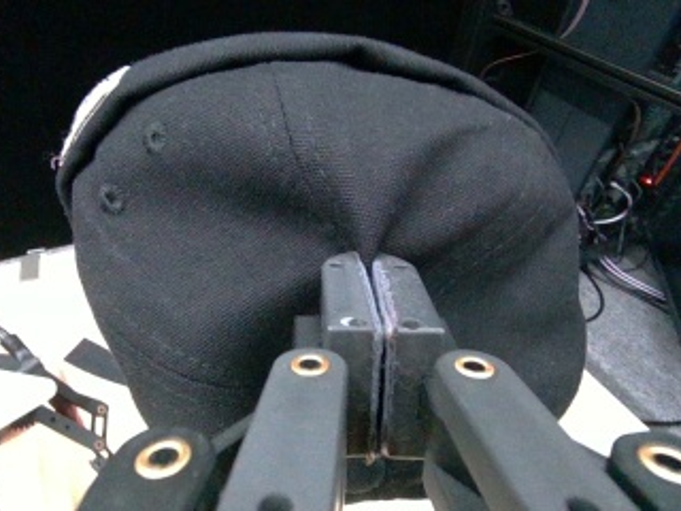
Please report the distance between the lens and the spot at pixel (407, 209). A rough figure will do. About 118 millimeters
Less than 200 millimeters from the camera: is that where the spot at pixel (211, 258) is? Yes
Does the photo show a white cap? No
Estimate the distance between the camera and the cap @ (294, 160). A rough figure will do. About 103 millimeters
